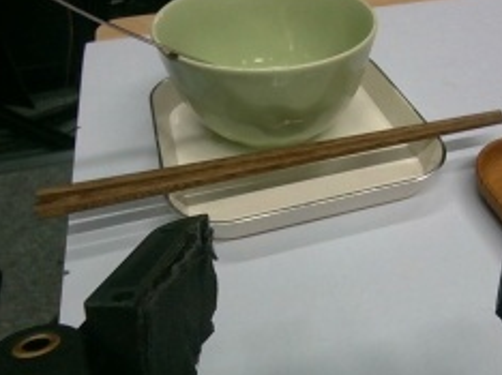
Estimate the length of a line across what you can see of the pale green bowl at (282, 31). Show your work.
Real span ≈ 10.0 cm
Edge pixels: (166, 63), (365, 63)
Span in the image = 365 - 166 = 199 px
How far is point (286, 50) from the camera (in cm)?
31.1
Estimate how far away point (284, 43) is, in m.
0.309
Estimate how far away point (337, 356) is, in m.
0.188
